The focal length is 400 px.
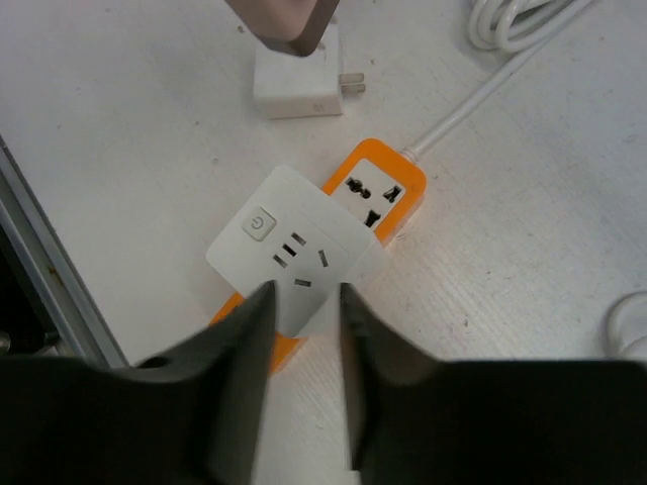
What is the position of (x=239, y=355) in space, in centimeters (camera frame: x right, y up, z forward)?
(-1.8, -2.3, 8.4)

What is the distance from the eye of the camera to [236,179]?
0.283 m

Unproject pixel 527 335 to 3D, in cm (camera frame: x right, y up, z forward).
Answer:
(12.2, -5.2, 23.6)

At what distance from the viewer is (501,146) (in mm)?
254

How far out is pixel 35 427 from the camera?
0.031 metres

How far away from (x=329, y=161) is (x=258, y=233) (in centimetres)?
11.5

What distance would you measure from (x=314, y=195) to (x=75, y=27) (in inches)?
11.94

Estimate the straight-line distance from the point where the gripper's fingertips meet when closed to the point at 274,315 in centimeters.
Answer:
1.8

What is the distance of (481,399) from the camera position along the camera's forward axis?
0.107 ft

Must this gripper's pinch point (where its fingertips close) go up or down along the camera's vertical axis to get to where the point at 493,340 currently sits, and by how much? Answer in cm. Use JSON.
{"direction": "down", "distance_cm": 3.9}

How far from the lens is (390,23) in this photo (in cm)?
28.0

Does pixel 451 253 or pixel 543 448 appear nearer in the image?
pixel 543 448

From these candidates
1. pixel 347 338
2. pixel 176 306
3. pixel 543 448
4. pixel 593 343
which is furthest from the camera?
pixel 176 306

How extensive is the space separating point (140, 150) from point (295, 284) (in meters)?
0.204

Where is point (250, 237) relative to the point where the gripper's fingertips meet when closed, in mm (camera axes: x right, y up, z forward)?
(-27, 21, 29)

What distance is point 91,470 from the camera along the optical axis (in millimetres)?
37

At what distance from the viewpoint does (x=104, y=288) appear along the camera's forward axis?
0.289 metres

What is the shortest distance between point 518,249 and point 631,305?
0.067 meters

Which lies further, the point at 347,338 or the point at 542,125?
the point at 542,125

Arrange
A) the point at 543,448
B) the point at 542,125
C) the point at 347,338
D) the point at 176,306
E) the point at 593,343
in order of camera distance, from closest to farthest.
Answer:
the point at 543,448 → the point at 347,338 → the point at 593,343 → the point at 542,125 → the point at 176,306

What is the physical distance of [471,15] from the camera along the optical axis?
0.813ft

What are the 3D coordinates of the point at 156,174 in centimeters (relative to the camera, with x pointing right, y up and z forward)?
(-12.6, 5.6, 29.5)

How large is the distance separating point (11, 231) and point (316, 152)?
252 mm

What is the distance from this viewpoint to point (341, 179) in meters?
0.238

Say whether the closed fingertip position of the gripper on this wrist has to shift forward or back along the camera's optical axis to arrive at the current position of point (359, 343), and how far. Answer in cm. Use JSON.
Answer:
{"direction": "back", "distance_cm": 5.9}

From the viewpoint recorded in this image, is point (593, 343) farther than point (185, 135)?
No

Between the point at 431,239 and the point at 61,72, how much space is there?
32.7 cm
